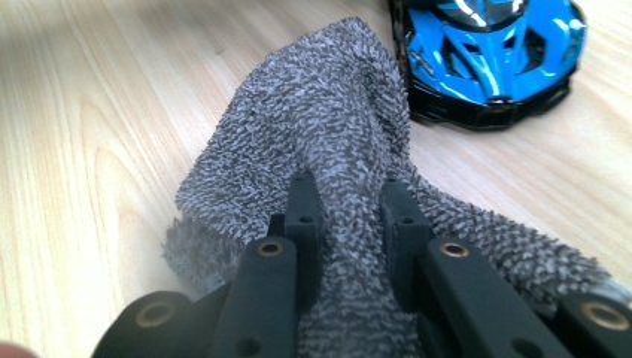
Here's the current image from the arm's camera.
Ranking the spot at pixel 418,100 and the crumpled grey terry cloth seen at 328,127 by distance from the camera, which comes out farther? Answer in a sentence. Measured from the camera, the farther of the spot at pixel 418,100 and the crumpled grey terry cloth seen at 328,127 is the spot at pixel 418,100.
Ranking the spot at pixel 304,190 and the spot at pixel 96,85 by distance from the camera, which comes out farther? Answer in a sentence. Measured from the camera, the farther of the spot at pixel 304,190 and the spot at pixel 96,85 is the spot at pixel 96,85.
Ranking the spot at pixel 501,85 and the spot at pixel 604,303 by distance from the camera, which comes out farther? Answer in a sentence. Measured from the camera, the farther of the spot at pixel 501,85 and the spot at pixel 604,303 is the spot at pixel 501,85.
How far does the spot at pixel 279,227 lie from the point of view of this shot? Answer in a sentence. The z-distance from the camera to the spot at pixel 279,227 is 8.0cm.
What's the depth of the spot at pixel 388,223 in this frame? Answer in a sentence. The camera sees the spot at pixel 388,223 at a depth of 7.5cm.
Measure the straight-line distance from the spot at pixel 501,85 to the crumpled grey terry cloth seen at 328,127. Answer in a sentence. The distance from the spot at pixel 501,85 to the crumpled grey terry cloth seen at 328,127 is 7.4cm.
